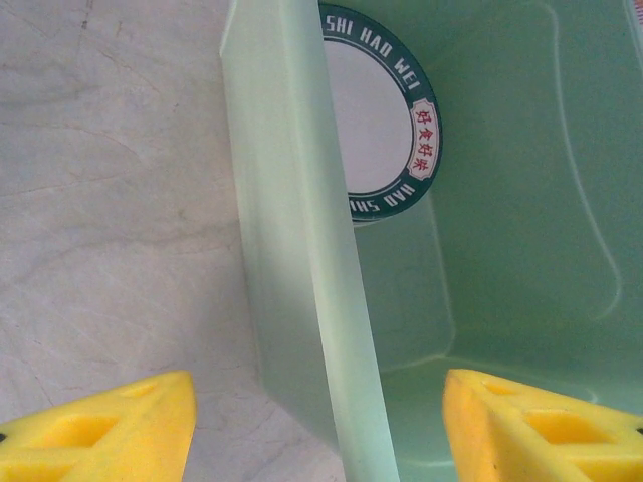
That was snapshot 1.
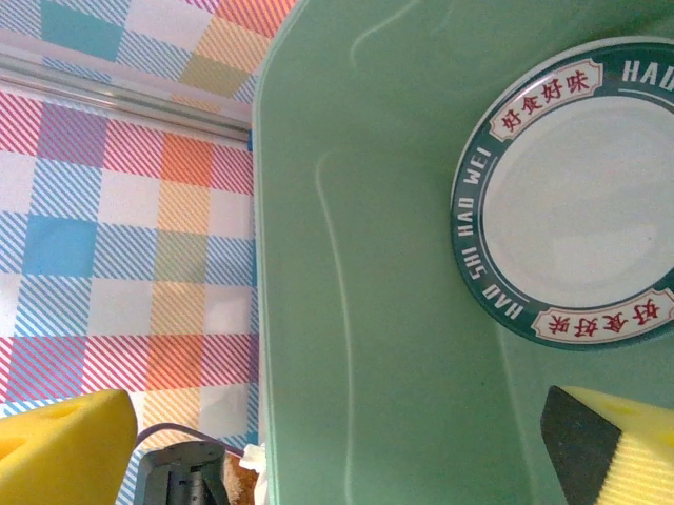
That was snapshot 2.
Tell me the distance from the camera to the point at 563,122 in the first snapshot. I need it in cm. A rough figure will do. approx. 29 centimetres
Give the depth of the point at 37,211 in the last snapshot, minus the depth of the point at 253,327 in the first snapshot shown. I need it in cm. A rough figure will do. 30 centimetres
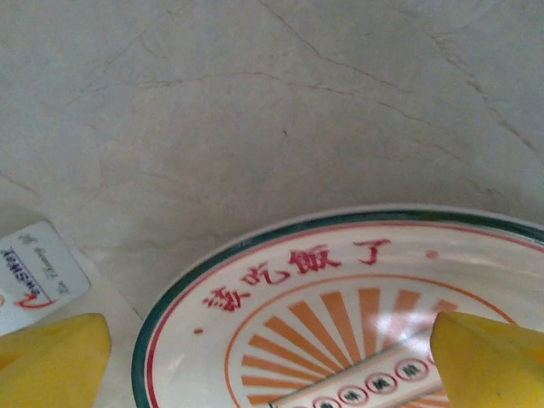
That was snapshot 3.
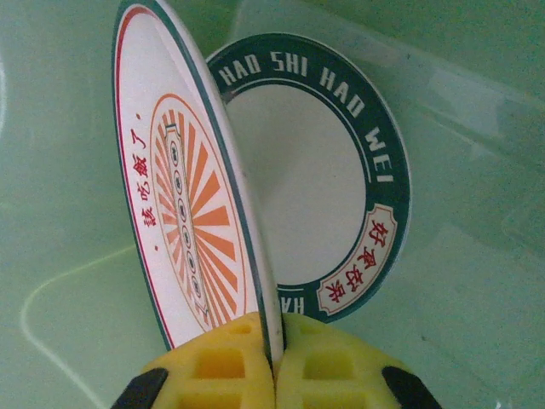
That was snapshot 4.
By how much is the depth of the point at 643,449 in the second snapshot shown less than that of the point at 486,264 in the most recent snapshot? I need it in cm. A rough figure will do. 12 centimetres
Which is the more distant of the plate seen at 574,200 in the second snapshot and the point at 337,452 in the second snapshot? the plate seen at 574,200 in the second snapshot
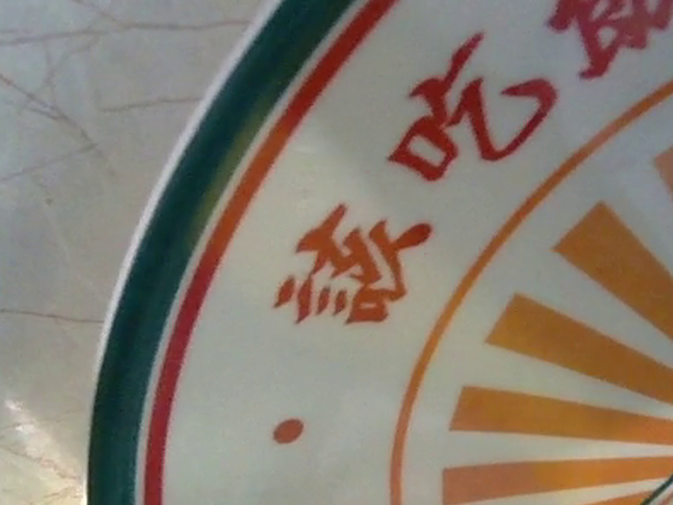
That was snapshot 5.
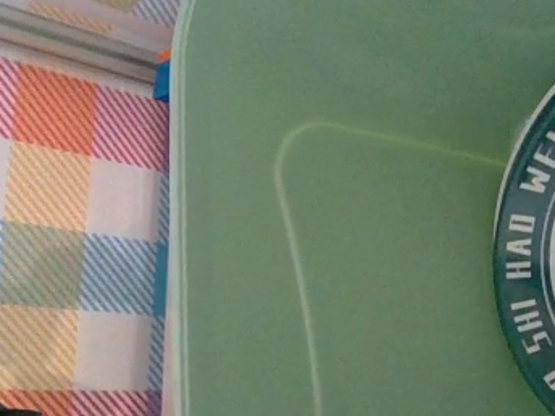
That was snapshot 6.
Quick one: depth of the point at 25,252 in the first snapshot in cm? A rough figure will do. approx. 25 centimetres
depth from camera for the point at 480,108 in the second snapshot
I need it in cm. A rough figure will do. approx. 32 centimetres
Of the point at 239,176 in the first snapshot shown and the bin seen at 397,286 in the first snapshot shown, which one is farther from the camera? the bin seen at 397,286 in the first snapshot shown
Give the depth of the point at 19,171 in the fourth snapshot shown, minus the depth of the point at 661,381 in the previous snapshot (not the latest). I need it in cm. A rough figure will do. 13 centimetres
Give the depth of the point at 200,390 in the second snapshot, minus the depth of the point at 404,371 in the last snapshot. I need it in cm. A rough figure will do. 44 centimetres
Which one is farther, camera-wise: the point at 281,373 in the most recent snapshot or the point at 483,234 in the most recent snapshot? the point at 483,234 in the most recent snapshot
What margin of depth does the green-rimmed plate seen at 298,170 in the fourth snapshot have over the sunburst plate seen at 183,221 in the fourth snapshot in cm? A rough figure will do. approx. 5 centimetres
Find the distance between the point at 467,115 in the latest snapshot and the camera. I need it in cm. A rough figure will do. approx. 33 centimetres
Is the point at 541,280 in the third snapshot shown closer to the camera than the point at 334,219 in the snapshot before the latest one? nope
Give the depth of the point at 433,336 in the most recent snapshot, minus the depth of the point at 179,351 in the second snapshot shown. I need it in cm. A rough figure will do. -41 centimetres
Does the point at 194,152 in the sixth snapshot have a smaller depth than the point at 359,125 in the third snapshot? nope
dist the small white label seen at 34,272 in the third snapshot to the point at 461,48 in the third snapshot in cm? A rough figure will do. approx. 15 centimetres
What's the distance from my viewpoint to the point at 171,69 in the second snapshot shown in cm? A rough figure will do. approx. 61 centimetres
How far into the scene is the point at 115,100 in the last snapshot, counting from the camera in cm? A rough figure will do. approx. 76 centimetres
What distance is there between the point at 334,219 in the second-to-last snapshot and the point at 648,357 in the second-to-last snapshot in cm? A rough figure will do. approx. 4 centimetres
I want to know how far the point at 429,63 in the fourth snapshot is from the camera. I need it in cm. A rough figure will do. approx. 18 centimetres
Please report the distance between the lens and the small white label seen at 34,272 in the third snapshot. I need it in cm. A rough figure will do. approx. 12 centimetres
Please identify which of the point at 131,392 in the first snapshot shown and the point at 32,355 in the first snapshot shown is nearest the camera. the point at 131,392 in the first snapshot shown
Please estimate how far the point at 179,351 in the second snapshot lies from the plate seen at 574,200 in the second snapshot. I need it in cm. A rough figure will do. approx. 62 centimetres
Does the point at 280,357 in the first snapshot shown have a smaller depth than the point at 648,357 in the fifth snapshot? nope
